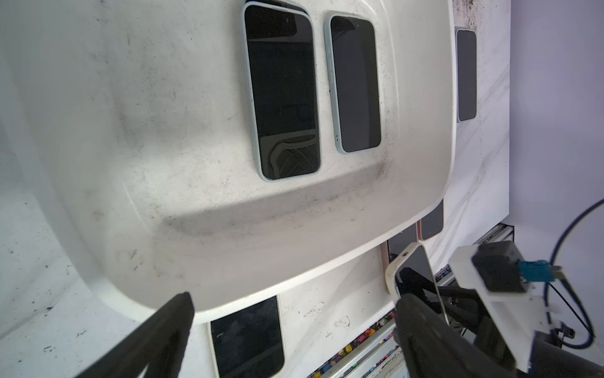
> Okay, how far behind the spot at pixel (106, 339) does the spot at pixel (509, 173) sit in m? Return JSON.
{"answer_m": 0.392}
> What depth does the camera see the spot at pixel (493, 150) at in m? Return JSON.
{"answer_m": 0.501}
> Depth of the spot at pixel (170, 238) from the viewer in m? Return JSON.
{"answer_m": 0.186}
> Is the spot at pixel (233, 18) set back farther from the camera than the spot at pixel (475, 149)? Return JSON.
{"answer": false}
